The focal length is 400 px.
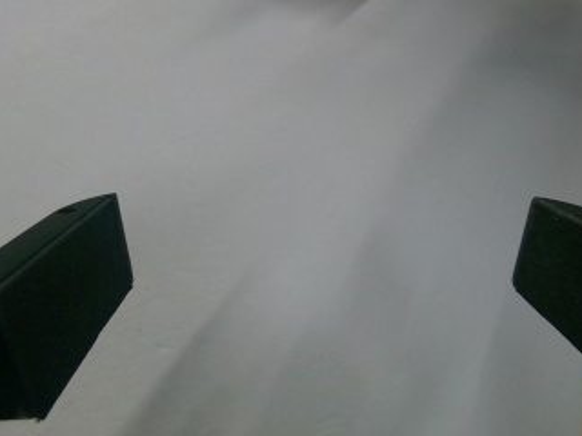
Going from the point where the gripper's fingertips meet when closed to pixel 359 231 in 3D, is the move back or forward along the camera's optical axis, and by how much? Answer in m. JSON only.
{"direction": "forward", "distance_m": 0.047}

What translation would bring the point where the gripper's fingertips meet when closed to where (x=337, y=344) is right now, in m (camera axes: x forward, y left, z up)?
(0.019, -0.004, -0.040)

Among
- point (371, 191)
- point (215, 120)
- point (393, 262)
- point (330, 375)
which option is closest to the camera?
point (330, 375)

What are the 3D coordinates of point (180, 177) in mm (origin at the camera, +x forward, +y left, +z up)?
(171, 47, 18)

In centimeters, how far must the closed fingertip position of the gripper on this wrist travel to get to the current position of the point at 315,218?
5.0

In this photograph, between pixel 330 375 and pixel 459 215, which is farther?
pixel 459 215

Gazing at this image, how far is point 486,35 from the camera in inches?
10.15

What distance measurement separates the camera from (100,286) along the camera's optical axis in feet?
0.269

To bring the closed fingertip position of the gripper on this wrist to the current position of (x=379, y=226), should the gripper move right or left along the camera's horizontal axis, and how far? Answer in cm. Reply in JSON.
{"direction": "right", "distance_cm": 2.5}

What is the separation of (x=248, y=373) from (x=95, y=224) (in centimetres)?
6.9

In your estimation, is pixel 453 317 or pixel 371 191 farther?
pixel 371 191

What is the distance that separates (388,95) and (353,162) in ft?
0.188

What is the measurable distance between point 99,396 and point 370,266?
99 mm

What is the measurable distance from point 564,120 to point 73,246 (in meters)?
0.240

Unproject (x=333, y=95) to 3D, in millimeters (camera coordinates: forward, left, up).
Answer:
(211, -23, 66)

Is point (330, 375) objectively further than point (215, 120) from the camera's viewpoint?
No

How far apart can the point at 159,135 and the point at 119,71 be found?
0.059 m

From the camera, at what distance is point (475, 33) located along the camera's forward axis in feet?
0.847

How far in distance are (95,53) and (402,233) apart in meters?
0.197

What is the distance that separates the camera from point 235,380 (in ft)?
0.400

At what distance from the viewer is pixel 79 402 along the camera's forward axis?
0.116 m

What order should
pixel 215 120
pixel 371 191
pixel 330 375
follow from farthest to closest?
pixel 215 120
pixel 371 191
pixel 330 375

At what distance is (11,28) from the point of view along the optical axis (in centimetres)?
23.5

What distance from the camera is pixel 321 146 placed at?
0.615 feet

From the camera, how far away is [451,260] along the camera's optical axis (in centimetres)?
15.3

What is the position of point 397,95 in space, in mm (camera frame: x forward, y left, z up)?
(214, -58, 67)

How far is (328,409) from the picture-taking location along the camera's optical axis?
118 millimetres
